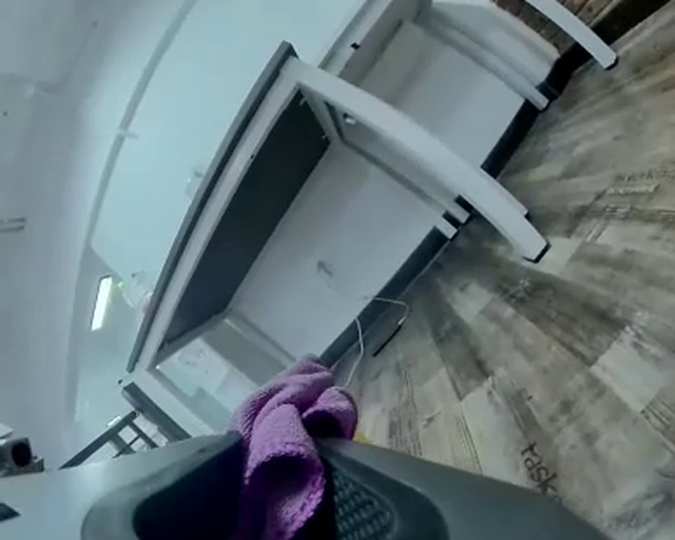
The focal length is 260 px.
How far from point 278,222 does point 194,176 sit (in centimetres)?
51.0

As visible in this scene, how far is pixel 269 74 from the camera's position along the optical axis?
0.538m

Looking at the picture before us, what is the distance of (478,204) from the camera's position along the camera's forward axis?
1.879 ft

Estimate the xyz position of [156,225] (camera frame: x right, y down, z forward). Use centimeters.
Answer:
(-117.5, -33.3, 147.5)

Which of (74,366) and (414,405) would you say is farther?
(74,366)

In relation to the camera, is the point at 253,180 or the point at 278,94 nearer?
the point at 278,94

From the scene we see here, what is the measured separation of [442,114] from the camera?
1198 millimetres

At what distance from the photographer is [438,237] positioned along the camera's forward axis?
1.304 meters

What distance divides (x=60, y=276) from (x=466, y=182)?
313.6 cm

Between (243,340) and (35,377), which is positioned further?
(35,377)

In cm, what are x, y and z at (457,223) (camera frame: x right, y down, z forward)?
(57.8, -22.5, 127.5)

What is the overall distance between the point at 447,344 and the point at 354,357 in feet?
2.124

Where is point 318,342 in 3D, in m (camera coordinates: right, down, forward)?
(-0.101, 0.414, 1.476)

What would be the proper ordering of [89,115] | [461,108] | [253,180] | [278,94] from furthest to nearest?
1. [89,115]
2. [461,108]
3. [253,180]
4. [278,94]

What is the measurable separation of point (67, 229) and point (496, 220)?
9.476ft

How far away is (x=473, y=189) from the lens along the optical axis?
1.847ft

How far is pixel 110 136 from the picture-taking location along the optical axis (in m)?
1.385

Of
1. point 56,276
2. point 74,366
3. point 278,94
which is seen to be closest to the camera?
point 278,94

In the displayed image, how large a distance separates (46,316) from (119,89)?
102.97 inches

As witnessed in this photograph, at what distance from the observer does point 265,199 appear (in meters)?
0.982

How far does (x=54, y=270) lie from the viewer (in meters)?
1.673

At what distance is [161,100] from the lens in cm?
132.7

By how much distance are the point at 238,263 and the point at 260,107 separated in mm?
758
